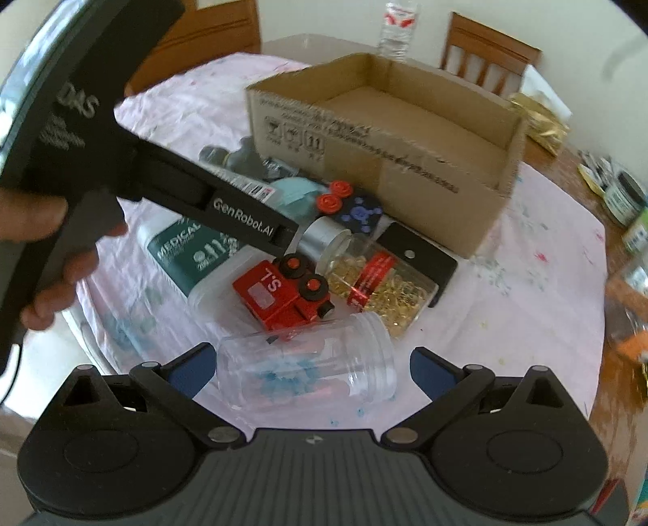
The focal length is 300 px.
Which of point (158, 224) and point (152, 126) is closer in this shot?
point (158, 224)

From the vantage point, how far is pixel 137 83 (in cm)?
44.8

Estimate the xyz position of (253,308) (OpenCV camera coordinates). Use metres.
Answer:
(-0.038, 0.019, 0.181)

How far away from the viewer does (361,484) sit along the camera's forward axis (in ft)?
0.14

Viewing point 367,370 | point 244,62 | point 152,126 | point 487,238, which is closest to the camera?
point 367,370

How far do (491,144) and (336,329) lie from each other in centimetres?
36.2

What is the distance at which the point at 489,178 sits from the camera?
0.29 m

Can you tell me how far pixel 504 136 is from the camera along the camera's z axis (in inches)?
12.71

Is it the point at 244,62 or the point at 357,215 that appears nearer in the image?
the point at 357,215

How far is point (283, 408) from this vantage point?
0.571 ft

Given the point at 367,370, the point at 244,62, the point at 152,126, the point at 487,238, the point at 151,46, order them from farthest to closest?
1. the point at 244,62
2. the point at 152,126
3. the point at 487,238
4. the point at 367,370
5. the point at 151,46

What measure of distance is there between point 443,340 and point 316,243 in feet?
0.38

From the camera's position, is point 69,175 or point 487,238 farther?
point 487,238

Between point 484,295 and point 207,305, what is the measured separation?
0.21 m

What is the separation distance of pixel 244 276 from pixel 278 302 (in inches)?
1.13

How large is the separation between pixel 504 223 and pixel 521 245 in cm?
3.1

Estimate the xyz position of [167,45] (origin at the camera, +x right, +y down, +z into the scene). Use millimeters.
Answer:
(-323, -511, 454)

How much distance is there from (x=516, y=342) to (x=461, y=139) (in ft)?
0.90

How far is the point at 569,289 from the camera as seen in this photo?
0.758ft

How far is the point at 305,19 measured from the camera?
1.12m

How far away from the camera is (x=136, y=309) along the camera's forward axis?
0.20m

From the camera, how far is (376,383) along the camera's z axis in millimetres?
156

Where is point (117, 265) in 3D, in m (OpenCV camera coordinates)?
(-0.171, -0.011, 0.221)
